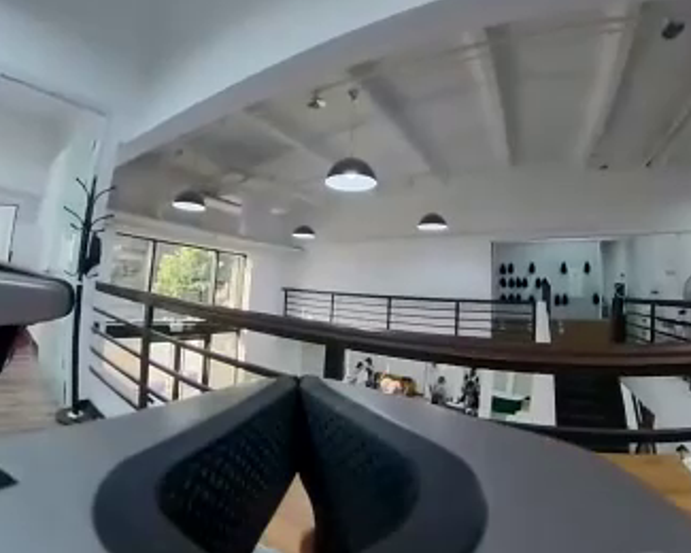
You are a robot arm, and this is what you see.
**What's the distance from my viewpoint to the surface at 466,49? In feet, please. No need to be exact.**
10 feet.

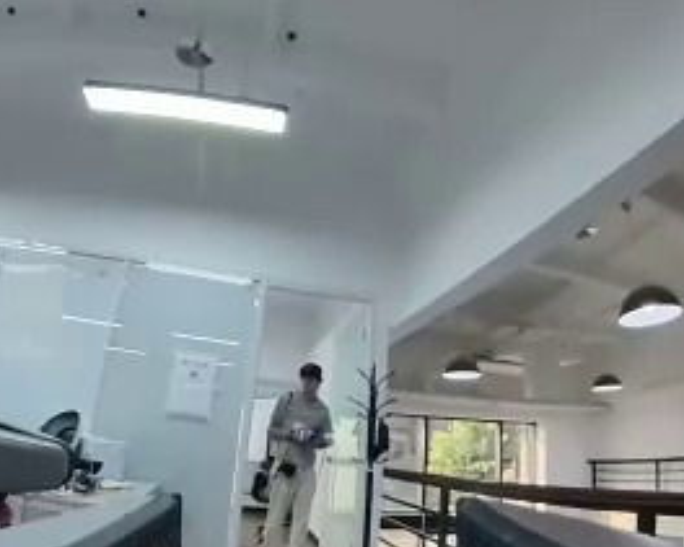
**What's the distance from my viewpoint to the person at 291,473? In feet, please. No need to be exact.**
9 feet.

